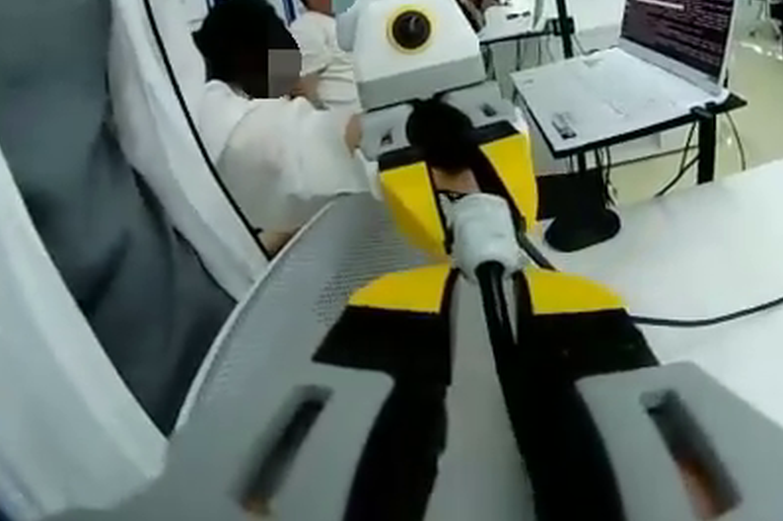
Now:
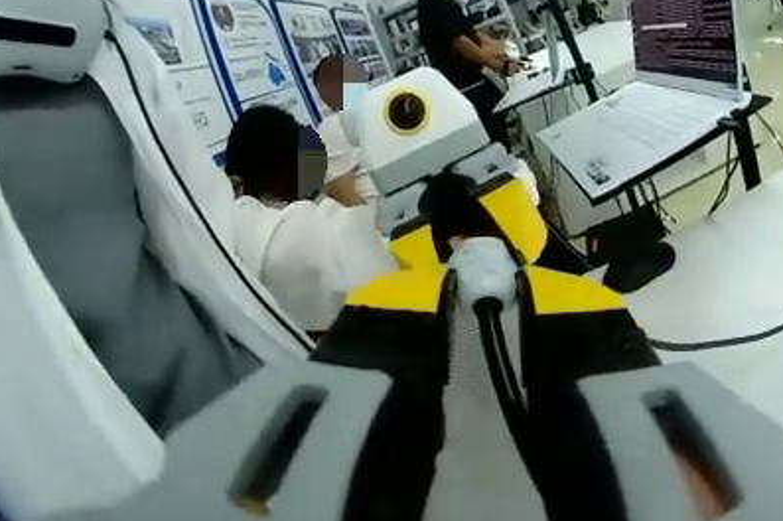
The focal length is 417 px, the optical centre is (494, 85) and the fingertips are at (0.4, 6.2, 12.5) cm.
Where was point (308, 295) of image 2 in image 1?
[261, 189]
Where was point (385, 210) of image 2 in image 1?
[366, 126]
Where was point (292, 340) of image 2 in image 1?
[242, 238]
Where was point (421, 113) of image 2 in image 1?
[425, 35]
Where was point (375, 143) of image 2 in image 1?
[371, 54]
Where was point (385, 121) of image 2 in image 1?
[387, 35]
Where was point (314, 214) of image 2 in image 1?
[284, 111]
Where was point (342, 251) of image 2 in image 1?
[306, 154]
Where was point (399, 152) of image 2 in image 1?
[393, 69]
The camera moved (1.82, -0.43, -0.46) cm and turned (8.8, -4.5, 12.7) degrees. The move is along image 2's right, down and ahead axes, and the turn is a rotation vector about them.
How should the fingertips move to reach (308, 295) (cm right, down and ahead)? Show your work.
Same point in image 1: (261, 189)
Lens distortion: too large to triangulate
Estimated depth ≈ 29.4 cm
Right of the camera ≈ -15.6 cm
Down from the camera ≈ 17.6 cm
Offset = (right, down, depth) − fingertips = (-15.6, 17.6, 29.4) − (0.4, 6.2, 12.5) = (-16.0, 11.4, 16.9) cm
Between the fingers? no
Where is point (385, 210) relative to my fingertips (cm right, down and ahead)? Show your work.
Same point in image 1: (366, 126)
Lens distortion: small
Without the rotation = (366, 126) rotated by (-8.8, 4.5, -12.7) degrees = (417, 214)
Parallax in x = 417 − 385 = 32 px
Pixels from centre = 417 − 494 = -77 px
Depth = (focal length × move right − pixels from centre × move ahead) ÷ parallax = (417 × 1.82 − (-77) × (-0.46)) ÷ 32 = (758.94 − 35.42) ÷ 32 = 723.52 ÷ 32 = 22.6 cm
Right of the camera ≈ -6.2 cm
Down from the camera ≈ 7.1 cm
Offset = (right, down, depth) − fingertips = (-6.2, 7.1, 22.6) − (0.4, 6.2, 12.5) = (-6.6, 0.9, 10.1) cm
Between the fingers? no
